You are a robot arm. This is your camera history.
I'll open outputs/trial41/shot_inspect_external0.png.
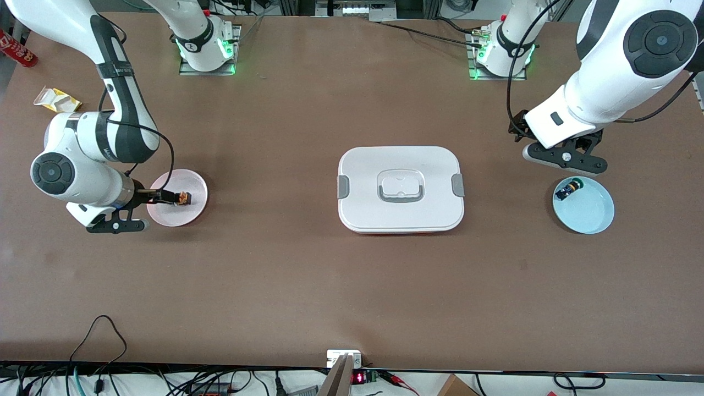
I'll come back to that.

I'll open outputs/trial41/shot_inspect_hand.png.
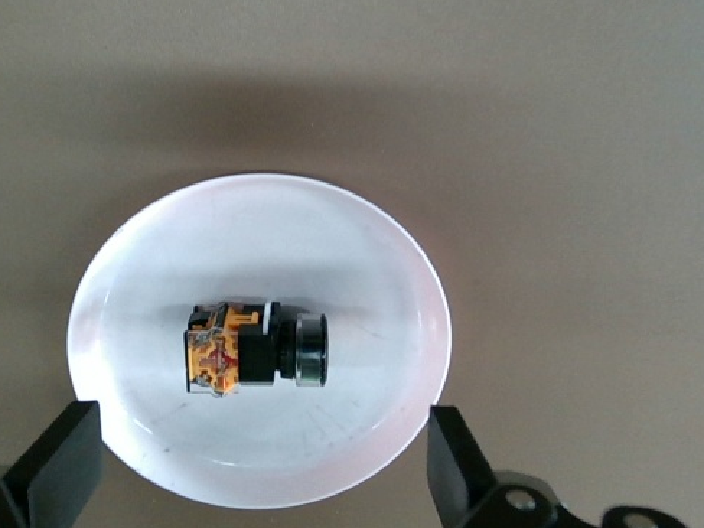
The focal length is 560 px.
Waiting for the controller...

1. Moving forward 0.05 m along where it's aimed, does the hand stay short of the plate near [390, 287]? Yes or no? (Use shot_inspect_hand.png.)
Yes.
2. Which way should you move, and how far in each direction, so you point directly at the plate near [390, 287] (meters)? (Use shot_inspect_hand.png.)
Right 0.05 m / up 0.01 m.
